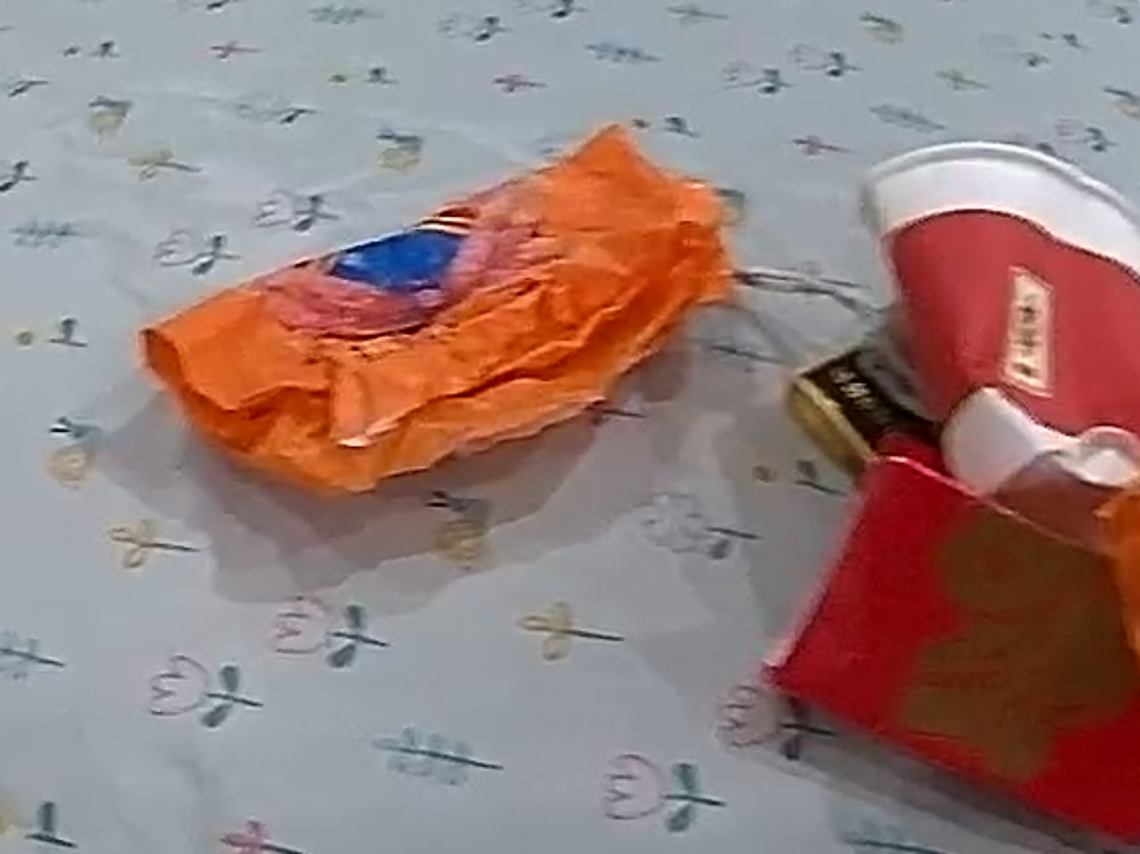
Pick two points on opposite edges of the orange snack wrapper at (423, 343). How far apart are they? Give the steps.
Physical span ~ 13.7 cm
Edge pixels: (202, 437), (727, 215)
Span in the image = sqrt((727 - 202)**2 + (437 - 215)**2) = 570 px
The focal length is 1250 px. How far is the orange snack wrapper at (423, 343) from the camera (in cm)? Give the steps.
Depth = focal length * physical span / span in the image = 1250 * 13.7 / 570 = 30.0 cm
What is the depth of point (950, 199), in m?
0.27
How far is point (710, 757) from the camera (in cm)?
25.7
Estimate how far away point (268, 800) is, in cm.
23.7
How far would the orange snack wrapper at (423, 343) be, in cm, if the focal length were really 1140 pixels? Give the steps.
Depth = focal length * physical span / span in the image = 1140 * 13.7 / 570 = 27.4 cm
